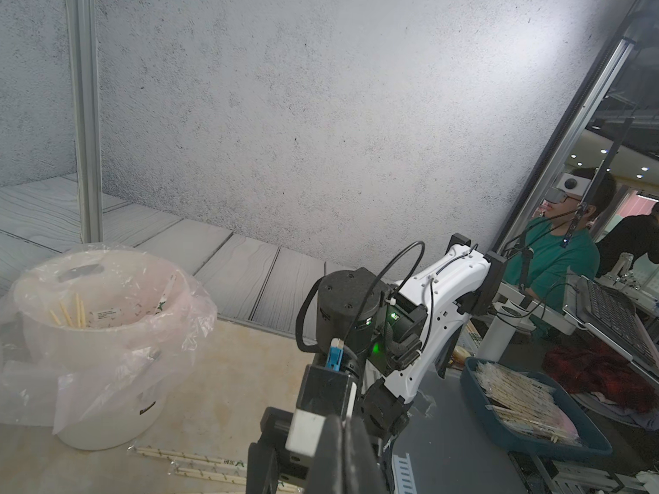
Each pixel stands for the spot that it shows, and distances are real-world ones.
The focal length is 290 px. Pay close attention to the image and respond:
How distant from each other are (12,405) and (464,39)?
0.863m

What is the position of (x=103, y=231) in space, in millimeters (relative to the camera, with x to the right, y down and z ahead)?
(-567, -35, 745)

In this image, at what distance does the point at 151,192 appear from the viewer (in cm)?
73.4

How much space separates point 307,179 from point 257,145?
134 millimetres

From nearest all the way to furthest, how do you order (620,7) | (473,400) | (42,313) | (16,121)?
(42,313) < (16,121) < (620,7) < (473,400)

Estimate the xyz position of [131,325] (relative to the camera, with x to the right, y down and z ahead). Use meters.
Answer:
(-0.249, 0.094, 0.368)

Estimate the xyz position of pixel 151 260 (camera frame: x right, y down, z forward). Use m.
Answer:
(-0.298, 0.023, 0.493)

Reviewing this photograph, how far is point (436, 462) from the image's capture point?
609 millimetres

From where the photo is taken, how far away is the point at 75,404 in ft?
1.055

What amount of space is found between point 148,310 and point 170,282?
0.182ft

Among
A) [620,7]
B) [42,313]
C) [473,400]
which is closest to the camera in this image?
[42,313]

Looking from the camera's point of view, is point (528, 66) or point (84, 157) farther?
point (84, 157)

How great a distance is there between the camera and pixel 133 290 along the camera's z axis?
475 millimetres

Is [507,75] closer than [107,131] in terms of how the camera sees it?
Yes

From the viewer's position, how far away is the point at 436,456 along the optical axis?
622 mm

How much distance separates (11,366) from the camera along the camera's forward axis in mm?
313

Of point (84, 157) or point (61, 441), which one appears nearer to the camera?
point (61, 441)

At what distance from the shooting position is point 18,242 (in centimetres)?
58.2

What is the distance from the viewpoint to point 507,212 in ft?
2.400

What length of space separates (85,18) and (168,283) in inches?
20.68

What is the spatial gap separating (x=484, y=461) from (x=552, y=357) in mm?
884

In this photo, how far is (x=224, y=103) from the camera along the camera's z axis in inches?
25.96

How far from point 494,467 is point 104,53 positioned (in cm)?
119.5
